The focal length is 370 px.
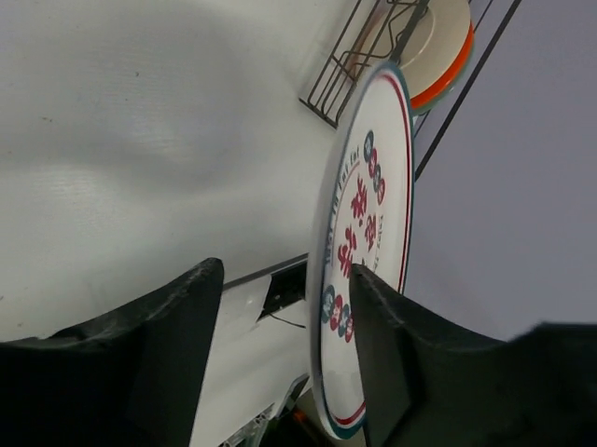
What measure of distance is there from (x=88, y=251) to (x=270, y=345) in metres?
0.506

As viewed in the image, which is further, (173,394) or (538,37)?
(538,37)

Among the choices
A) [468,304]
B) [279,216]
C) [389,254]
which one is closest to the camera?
[389,254]

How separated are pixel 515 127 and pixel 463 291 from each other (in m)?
0.357

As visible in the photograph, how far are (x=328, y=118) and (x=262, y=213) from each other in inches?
6.45

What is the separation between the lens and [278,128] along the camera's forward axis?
458mm

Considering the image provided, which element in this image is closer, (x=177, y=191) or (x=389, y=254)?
(x=389, y=254)

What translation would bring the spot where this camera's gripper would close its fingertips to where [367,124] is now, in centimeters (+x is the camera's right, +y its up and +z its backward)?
(3.8, 6.4, -2.1)

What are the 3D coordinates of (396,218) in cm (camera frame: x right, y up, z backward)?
(6.5, 0.6, -24.3)

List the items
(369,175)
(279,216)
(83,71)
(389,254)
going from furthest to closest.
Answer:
(279,216)
(83,71)
(389,254)
(369,175)

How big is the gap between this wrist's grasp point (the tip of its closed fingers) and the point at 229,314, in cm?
46.5

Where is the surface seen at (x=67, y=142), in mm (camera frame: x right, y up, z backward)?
(-182, 67, -285)

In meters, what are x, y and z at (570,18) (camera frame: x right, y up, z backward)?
(0.447, 0.344, -0.598)

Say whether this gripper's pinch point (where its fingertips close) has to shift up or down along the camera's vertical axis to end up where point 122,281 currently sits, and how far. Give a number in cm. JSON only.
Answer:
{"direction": "down", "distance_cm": 4.3}

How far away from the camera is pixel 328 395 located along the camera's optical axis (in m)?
0.153

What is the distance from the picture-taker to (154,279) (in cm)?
43.1

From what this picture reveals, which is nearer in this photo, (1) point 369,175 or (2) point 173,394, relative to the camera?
(2) point 173,394

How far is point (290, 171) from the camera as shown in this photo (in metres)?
0.522

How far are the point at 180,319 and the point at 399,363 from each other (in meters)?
0.060

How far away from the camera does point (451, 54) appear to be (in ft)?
1.290

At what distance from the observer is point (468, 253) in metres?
0.784

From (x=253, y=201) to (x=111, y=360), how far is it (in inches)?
17.14

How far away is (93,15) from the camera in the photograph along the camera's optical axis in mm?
256

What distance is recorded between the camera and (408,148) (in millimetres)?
228

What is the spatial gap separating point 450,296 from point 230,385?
0.516m

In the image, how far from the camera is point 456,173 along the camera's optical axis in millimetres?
763

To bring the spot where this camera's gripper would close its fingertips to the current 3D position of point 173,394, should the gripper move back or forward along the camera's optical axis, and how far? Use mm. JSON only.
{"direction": "back", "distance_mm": 53}
